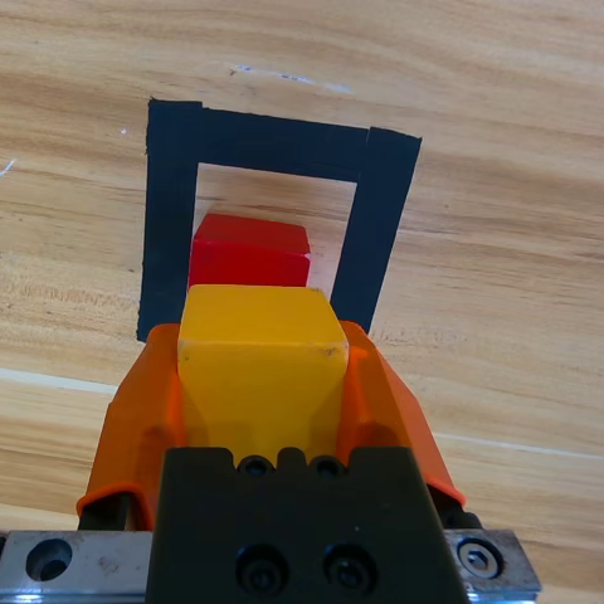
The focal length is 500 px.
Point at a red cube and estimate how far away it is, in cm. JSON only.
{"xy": [251, 252], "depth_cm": 16.4}
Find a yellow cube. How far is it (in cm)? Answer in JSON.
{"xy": [261, 359], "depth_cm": 11.5}
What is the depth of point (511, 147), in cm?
18.2
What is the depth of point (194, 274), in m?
0.17
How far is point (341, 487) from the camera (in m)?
0.08
